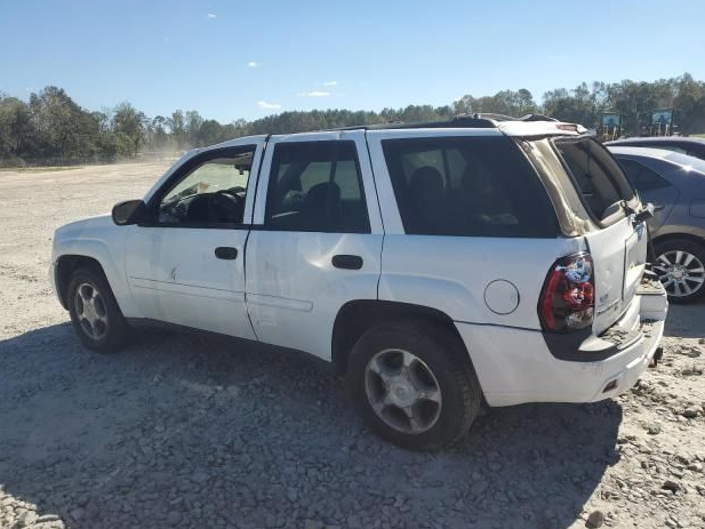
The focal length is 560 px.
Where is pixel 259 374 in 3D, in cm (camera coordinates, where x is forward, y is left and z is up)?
(441, 73, -86)

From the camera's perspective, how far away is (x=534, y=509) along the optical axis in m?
2.78

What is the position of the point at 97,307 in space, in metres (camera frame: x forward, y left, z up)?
(4.90, 2.22, -0.38)

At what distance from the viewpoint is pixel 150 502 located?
9.64ft

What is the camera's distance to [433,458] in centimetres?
323

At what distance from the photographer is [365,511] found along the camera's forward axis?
2.82m

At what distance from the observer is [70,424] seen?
378cm

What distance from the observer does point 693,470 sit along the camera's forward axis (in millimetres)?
3020

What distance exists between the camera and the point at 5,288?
299 inches

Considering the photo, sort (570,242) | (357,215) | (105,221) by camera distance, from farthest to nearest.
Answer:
(105,221) > (357,215) > (570,242)

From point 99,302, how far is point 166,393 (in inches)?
49.4

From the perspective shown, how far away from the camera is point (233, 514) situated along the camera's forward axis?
2.83 meters

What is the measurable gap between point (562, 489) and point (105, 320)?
382 cm

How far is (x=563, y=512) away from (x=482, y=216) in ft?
4.96

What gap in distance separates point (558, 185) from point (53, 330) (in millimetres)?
5097

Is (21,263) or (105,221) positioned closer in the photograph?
(105,221)

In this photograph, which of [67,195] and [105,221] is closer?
[105,221]

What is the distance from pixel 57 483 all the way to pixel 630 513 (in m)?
3.01

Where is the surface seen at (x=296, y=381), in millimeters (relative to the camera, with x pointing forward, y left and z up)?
(4291, 427, -888)

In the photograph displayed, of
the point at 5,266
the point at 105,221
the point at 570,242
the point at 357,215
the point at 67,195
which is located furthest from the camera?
the point at 67,195

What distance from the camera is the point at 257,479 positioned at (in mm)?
3100

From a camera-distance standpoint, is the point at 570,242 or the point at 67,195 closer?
the point at 570,242

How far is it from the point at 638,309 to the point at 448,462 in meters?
1.44
